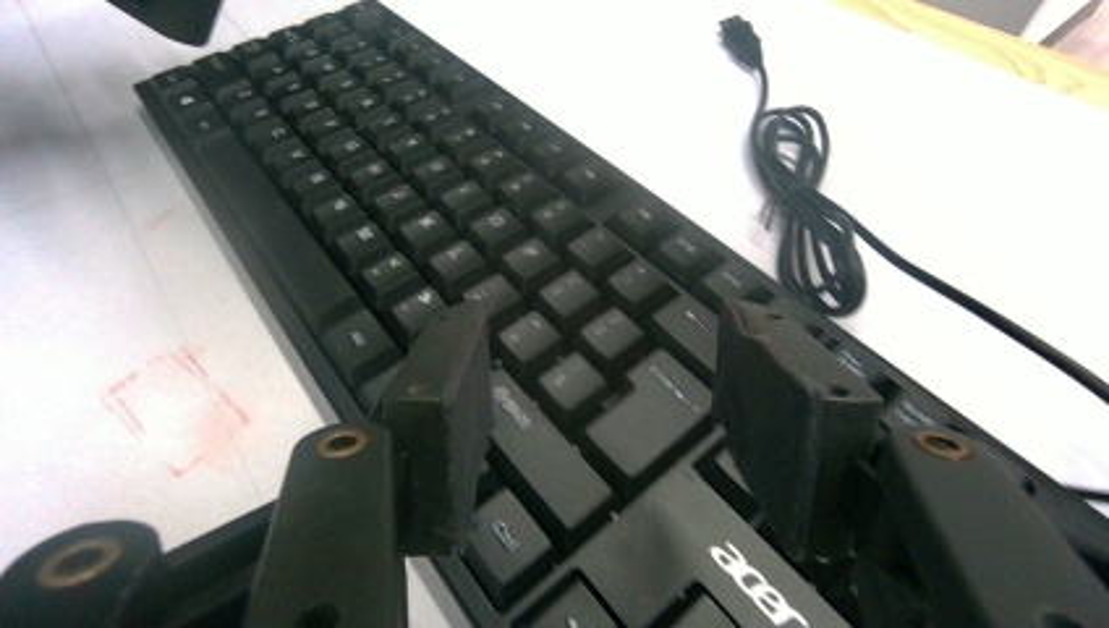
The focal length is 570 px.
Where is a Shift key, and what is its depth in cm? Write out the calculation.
Pixel: (555, 482)
Opposite edges: (506, 483), (561, 435)
Apparent size = √((561 − 506)² + (483 − 435)²) = 73 px
True size ≈ 1.8 cm
Distance = focal length × true size / apparent size = 570 × 1.8 / 73 = 14.1 cm
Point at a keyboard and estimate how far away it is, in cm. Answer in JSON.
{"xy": [406, 200], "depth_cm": 19.9}
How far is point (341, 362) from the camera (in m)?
0.159
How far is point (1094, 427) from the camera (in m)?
0.169
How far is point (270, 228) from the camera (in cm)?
19.4
